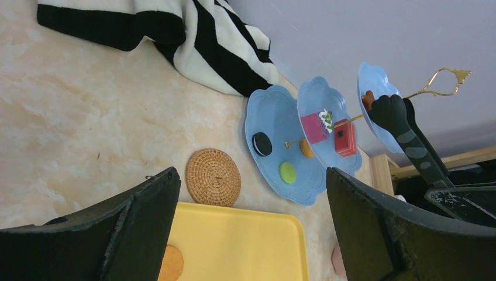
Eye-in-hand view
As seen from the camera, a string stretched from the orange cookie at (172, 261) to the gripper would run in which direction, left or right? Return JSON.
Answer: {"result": "right"}
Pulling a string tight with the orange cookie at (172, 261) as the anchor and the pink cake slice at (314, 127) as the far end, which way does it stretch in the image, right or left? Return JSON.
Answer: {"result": "right"}
